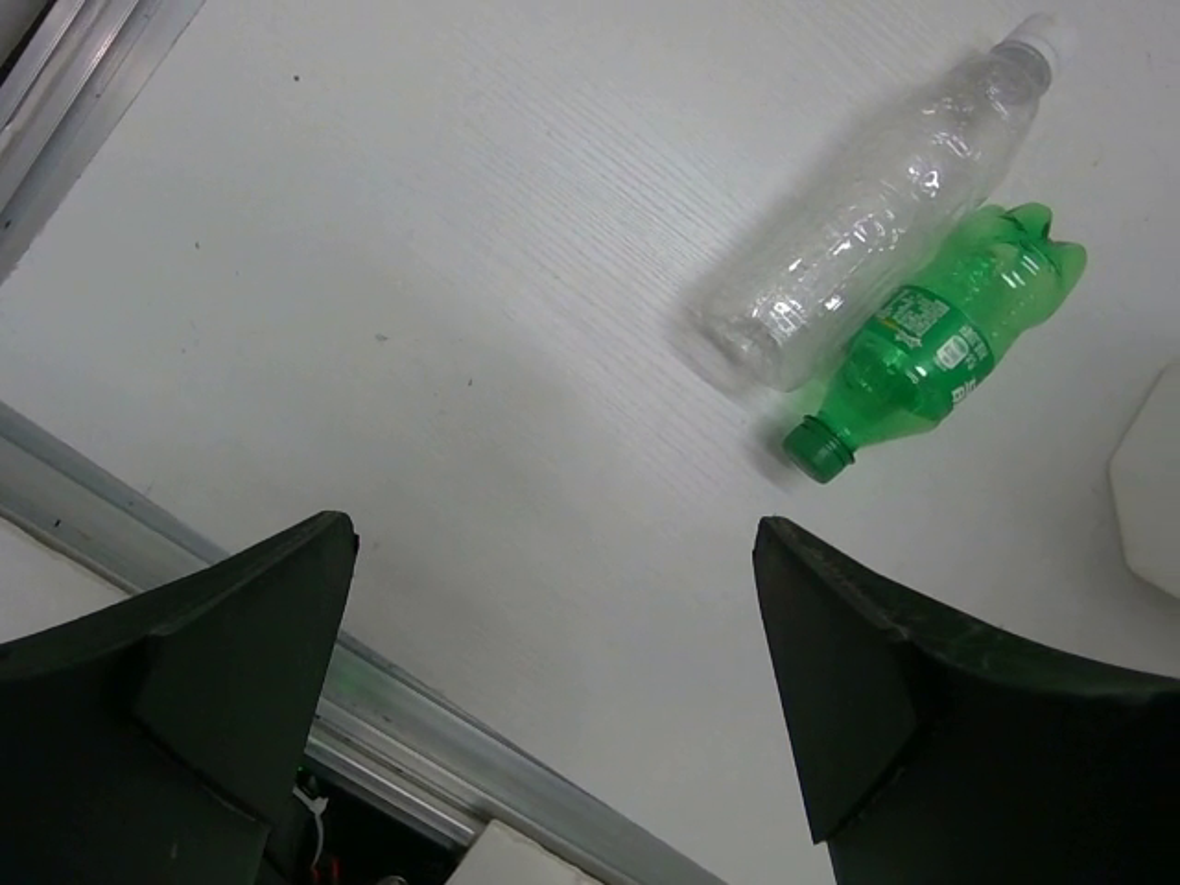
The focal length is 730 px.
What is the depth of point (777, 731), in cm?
40.3
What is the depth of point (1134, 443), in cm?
39.3
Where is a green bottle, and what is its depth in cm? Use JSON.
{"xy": [998, 281], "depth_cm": 32.9}
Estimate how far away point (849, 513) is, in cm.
39.2
